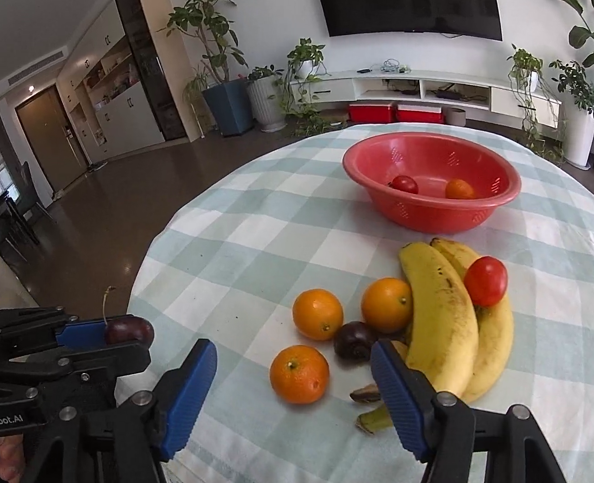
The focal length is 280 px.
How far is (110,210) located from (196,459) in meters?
2.590

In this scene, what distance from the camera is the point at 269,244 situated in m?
0.283

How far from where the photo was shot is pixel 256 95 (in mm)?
2152

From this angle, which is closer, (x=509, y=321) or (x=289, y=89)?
(x=509, y=321)

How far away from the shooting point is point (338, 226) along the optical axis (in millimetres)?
280

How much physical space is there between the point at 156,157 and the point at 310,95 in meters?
1.972

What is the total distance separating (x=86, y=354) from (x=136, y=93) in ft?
12.578

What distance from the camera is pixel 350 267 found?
232 mm

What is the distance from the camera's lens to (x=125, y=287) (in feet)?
3.942

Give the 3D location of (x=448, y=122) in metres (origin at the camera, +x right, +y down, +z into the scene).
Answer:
(1.119, -0.915, 1.734)

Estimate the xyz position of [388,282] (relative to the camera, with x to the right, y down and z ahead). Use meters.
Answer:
(0.058, 0.025, 0.168)

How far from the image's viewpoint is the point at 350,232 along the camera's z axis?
0.880ft

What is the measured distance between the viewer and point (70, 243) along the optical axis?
6.190 feet

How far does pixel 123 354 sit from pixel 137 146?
13.868 feet

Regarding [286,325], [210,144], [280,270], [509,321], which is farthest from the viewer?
[210,144]

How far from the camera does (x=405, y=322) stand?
15.7 centimetres

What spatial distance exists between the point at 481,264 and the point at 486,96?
2.081 m

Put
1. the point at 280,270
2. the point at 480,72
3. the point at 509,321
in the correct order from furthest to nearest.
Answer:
1. the point at 480,72
2. the point at 280,270
3. the point at 509,321

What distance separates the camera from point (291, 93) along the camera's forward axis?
2.048m

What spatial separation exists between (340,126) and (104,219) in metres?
2.098

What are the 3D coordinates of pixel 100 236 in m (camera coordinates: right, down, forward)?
(-1.501, -0.082, 1.761)

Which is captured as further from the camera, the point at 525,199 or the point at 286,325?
the point at 525,199

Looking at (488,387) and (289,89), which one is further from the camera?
(289,89)
